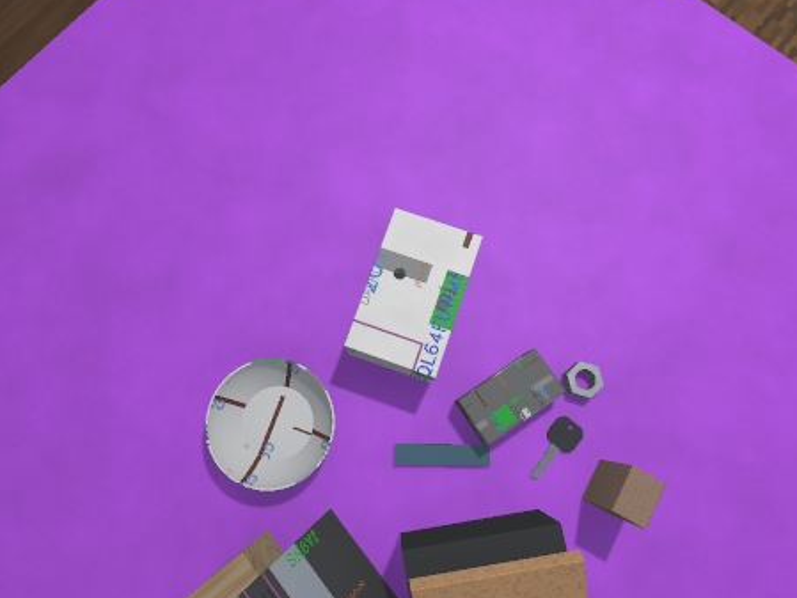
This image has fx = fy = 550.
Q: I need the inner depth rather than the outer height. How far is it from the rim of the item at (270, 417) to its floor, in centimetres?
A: 2.7 centimeters.
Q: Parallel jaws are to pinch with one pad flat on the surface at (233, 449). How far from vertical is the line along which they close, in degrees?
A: 52 deg.
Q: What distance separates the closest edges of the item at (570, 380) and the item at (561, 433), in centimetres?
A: 1.9 centimeters.
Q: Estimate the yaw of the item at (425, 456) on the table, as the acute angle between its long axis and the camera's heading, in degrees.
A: 88 deg.
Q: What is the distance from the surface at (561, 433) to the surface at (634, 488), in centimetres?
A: 7.4 centimeters.
